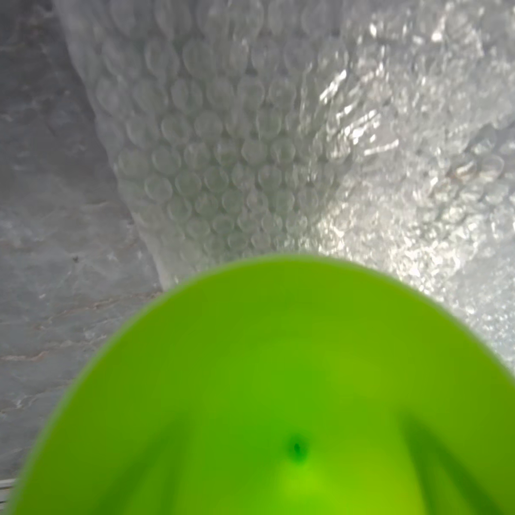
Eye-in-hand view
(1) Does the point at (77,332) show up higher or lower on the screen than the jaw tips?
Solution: higher
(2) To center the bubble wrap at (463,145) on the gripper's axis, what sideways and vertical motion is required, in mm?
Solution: right 72 millimeters and up 72 millimeters
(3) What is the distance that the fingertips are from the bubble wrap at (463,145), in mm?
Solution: roughly 119 millimeters
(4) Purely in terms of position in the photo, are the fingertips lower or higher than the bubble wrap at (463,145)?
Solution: lower
